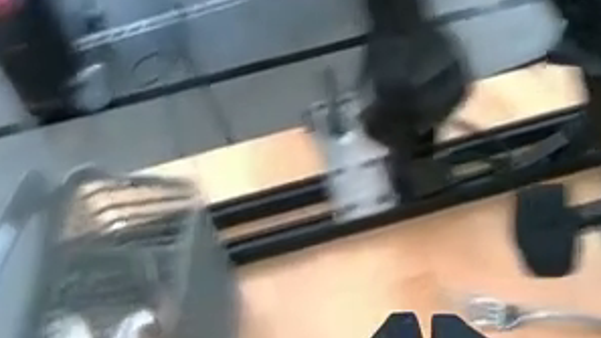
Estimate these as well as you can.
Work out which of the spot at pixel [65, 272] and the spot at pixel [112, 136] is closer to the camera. spot at pixel [65, 272]
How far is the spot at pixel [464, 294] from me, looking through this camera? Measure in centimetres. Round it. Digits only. 53
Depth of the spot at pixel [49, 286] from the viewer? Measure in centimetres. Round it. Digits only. 44
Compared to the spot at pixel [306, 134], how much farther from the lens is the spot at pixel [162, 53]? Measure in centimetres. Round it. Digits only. 185
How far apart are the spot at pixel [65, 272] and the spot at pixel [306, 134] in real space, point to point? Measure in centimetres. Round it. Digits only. 34
